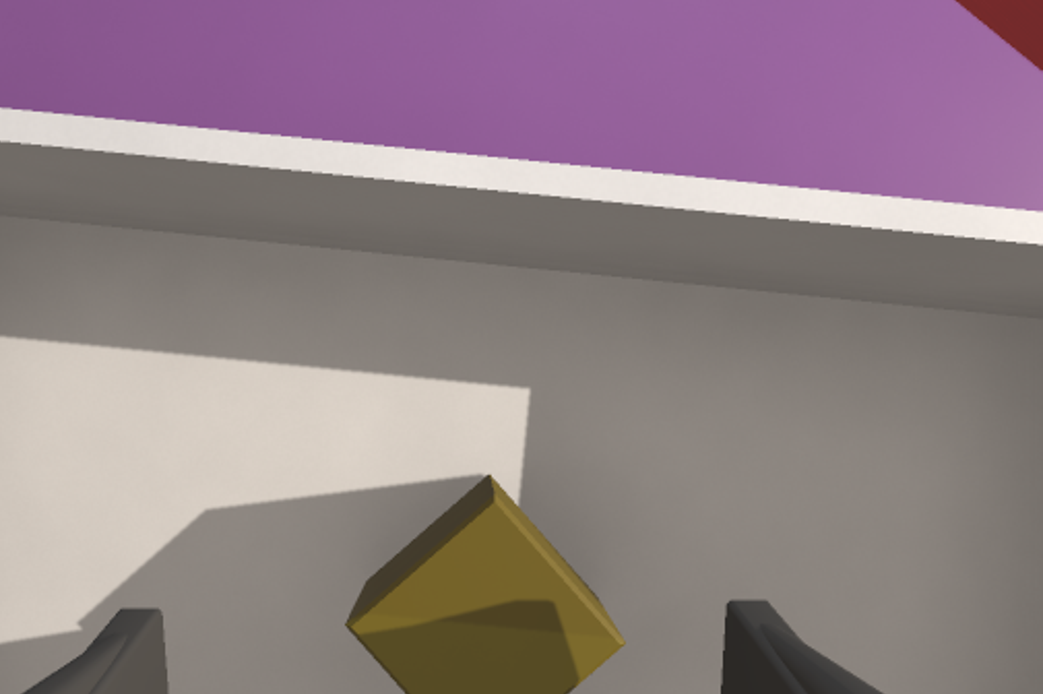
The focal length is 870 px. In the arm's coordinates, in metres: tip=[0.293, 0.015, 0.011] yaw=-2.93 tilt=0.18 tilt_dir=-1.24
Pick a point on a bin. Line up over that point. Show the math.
Bin: at (412, 358)
Going straight down, the gripper lands at: (448, 624)
Error right in the image ~ -0.009 m
Error up in the image ~ 0.053 m
Image right, in the arm's axes = (cos(yaw), sin(yaw)) = (cos(-2.93), sin(-2.93)) = (-0.978, -0.210)
Image up, in the arm's axes = (-sin(yaw), cos(yaw)) = (0.210, -0.978)
Move = error right * image right + error up * image up = -0.009 * (-0.978, -0.210) + 0.053 * (0.210, -0.978) = (0.020, -0.050) m
Target = tip + move = (0.293, 0.015) + (0.020, -0.050) = (0.313, -0.035) m
Length of the move = sqrt(0.020**2 + (-0.050)**2) = 0.054 m
Lined up before moving (within 0.02 m)? 0.054 >= 0.02, so no
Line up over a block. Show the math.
Block: at (484, 620)
Going straight down, the gripper lands at: (448, 624)
Error right in the image ~ 0.007 m
Error up in the image ~ 0.000 m
Image right, in the arm's axes = (cos(yaw), sin(yaw)) = (cos(-2.93), sin(-2.93)) = (-0.978, -0.210)
Image up, in the arm's axes = (-sin(yaw), cos(yaw)) = (0.210, -0.978)
Move = error right * image right + error up * image up = 0.007 * (-0.978, -0.210) + 0.000 * (0.210, -0.978) = (-0.007, -0.001) m
Target = tip + move = (0.293, 0.015) + (-0.007, -0.001) = (0.286, 0.014) m
Length of the move = sqrt((-0.007)**2 + (-0.001)**2) = 0.007 m
Lined up before moving (within 0.02 m)? 0.007 < 0.02, so yes
